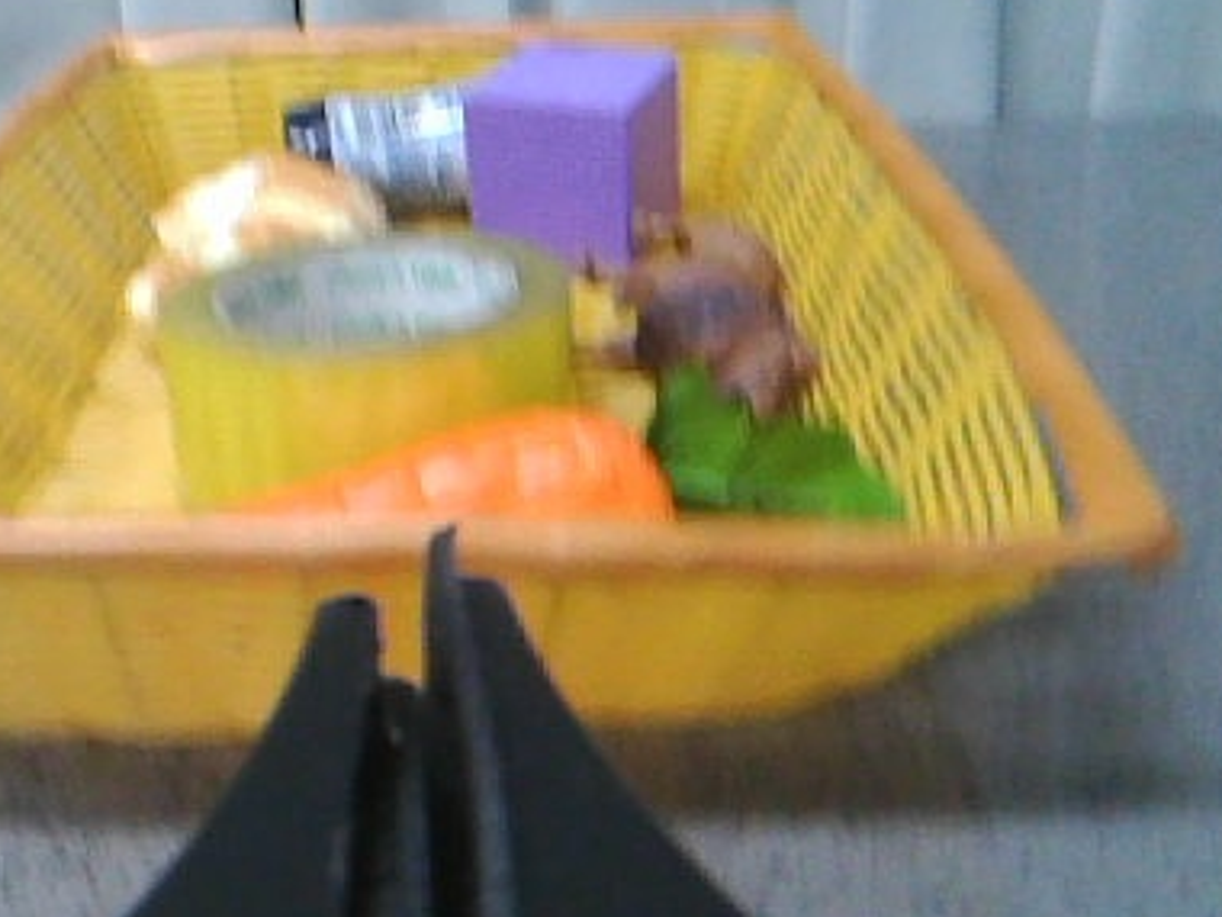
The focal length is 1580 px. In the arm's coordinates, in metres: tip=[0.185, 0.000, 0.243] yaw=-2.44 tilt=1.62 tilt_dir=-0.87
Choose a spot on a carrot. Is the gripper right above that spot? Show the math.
Carrot: pixel (477, 471)
Spot straight below the gripper: below the picture
Offset right in the picture ≈ 0.009 m
Offset up in the picture ≈ 0.217 m
Picture right, in the arm's axes = (cos(yaw), sin(yaw)) = (cos(-2.44), sin(-2.44)) = (-0.764, -0.645)
Picture up, in the arm's axes = (-sin(yaw), cos(yaw)) = (0.645, -0.764)
Move = offset right × picture right + offset up × picture up = 0.009 × (-0.764, -0.645) + 0.217 × (0.645, -0.764) = (0.133, -0.172) m
Target = tip + move = (0.185, 0.000) + (0.133, -0.172) = (0.318, -0.172) m
Distance to move = √(0.133² + (-0.172)²) = 0.217 m
Lined up (within 0.02 m)? 0.217 ≥ 0.02, so no
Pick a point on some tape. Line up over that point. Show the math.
Tape: pixel (358, 358)
Spot straight below the gripper: below the picture
Offset right in the picture ≈ -0.016 m
Offset up in the picture ≈ 0.244 m
Picture right, in the arm's axes = (cos(yaw), sin(yaw)) = (cos(-2.44), sin(-2.44)) = (-0.764, -0.645)
Picture up, in the arm's axes = (-sin(yaw), cos(yaw)) = (0.645, -0.764)
Move = offset right × picture right + offset up × picture up = -0.016 × (-0.764, -0.645) + 0.244 × (0.645, -0.764) = (0.170, -0.176) m
Target = tip + move = (0.185, 0.000) + (0.170, -0.176) = (0.355, -0.176) m
Distance to move = √(0.170² + (-0.176)²) = 0.245 m
Lined up before moving (within 0.02 m)? 0.245 ≥ 0.02, so no
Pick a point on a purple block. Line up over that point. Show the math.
Purple block: pixel (577, 146)
Spot straight below the gripper: below the picture
Offset right in the picture ≈ 0.054 m
Offset up in the picture ≈ 0.423 m
Picture right, in the arm's axes = (cos(yaw), sin(yaw)) = (cos(-2.44), sin(-2.44)) = (-0.764, -0.645)
Picture up, in the arm's axes = (-sin(yaw), cos(yaw)) = (0.645, -0.764)
Move = offset right × picture right + offset up × picture up = 0.054 × (-0.764, -0.645) + 0.423 × (0.645, -0.764) = (0.232, -0.358) m
Target = tip + move = (0.185, 0.000) + (0.232, -0.358) = (0.417, -0.358) m
Distance to move = √(0.232² + (-0.358)²) = 0.427 m
Lined up before moving (within 0.02 m)? 0.427 ≥ 0.02, so no
